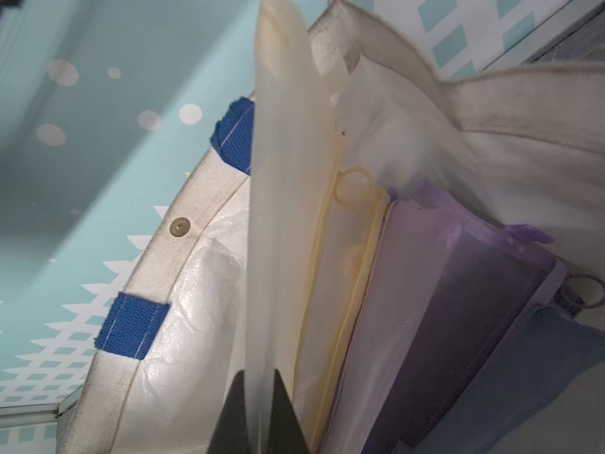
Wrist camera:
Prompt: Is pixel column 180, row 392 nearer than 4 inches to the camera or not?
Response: No.

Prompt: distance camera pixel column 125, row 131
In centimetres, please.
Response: 26.5 centimetres.

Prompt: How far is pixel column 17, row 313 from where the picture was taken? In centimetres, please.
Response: 40.4 centimetres.

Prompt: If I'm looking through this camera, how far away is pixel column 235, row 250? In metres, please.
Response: 0.227 metres.

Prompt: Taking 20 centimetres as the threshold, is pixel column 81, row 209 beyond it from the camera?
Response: Yes.

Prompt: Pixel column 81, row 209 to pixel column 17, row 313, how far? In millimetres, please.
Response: 237 millimetres.

